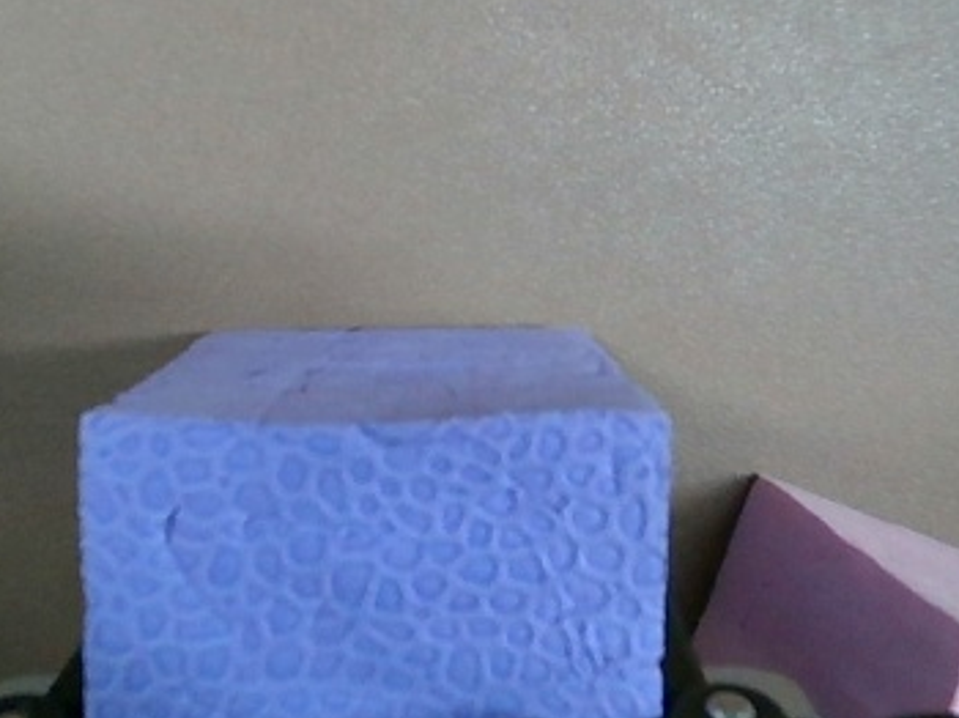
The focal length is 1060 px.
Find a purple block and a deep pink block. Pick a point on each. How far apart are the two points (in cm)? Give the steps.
Purple block: at (374, 549), depth ~ 10.5 cm
Deep pink block: at (886, 620), depth ~ 13.2 cm
Gap across the image ~ 6.4 cm
Depth gap = 13.2 - 10.5 = 2.7 cm
Straight-line distance = sqrt(gap across the image**2 + depth gap**2) = sqrt(6.4**2 + 2.7**2) = 6.9 cm
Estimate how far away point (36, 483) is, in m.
0.16
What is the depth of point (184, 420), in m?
0.10
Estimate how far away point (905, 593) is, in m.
0.13
